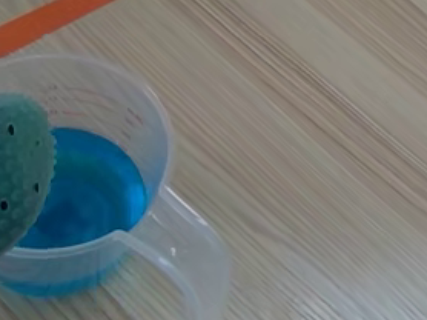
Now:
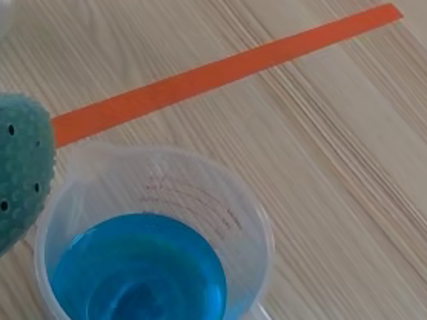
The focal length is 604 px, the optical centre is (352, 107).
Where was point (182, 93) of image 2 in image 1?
[75, 11]
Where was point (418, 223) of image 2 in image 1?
[340, 102]
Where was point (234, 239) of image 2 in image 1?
[139, 135]
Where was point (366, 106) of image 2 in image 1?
out of view
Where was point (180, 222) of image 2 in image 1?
[86, 131]
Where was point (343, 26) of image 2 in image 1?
out of view
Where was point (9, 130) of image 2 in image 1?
on the gripper
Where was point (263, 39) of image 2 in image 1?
out of view
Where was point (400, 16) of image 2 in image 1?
out of view
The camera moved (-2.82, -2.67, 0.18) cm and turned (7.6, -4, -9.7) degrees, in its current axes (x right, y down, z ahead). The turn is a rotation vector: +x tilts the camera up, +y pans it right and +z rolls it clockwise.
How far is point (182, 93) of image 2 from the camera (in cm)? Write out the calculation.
Match in image 1: (75, 11)
Lens distortion: small
With the camera's turn undone = (75, 11) rotated by (-7.6, 4, 9.7) degrees = (141, 53)
Disparity in x = 141 − 182 = -41 px
Pixels from centre = 141 − 352 = -211 px
Depth = (focal length × move right − pixels from centre × move ahead) ÷ disparity = (604 × (-2.82) − (-211) × 0.18) ÷ (-41) = (-1703.28 − (-37.98)) ÷ (-41) = -1665.3 ÷ (-41) = 40.6 cm
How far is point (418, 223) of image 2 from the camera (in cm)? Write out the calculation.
Match in image 1: (340, 102)
Lens distortion: small
With the camera's turn undone = (340, 102) rotated by (-7.6, 4, 9.7) degrees = (376, 184)
Disparity in x = 376 − 418 = -42 px
Pixels from centre = 376 − 352 = 24 px
Depth = (focal length × move right − pixels from centre × move ahead) ÷ disparity = (604 × (-2.82) − 24 × 0.18) ÷ (-42) = (-1703.28 − 4.32) ÷ (-42) = -1707.6 ÷ (-42) = 40.7 cm
